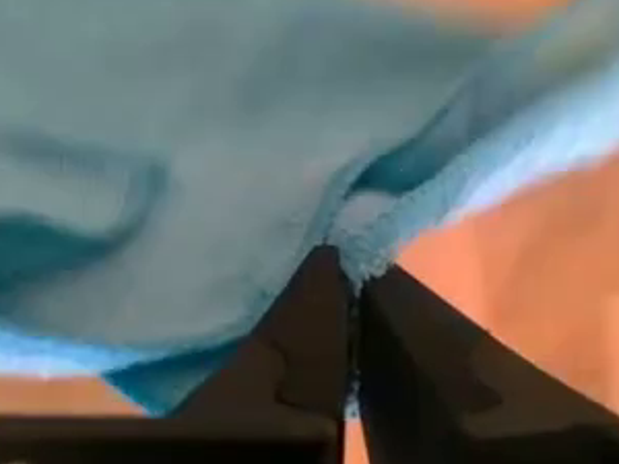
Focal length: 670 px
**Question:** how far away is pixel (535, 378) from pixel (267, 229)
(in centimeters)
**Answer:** 13.7 centimeters.

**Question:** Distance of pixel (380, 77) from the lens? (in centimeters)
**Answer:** 22.2 centimeters.

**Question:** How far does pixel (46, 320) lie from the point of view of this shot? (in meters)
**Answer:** 0.187 meters.

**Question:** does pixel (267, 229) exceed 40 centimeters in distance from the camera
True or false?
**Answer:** False.

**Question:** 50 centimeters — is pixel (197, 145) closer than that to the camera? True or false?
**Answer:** True.

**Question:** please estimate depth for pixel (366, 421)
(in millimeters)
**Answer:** 81 millimeters.

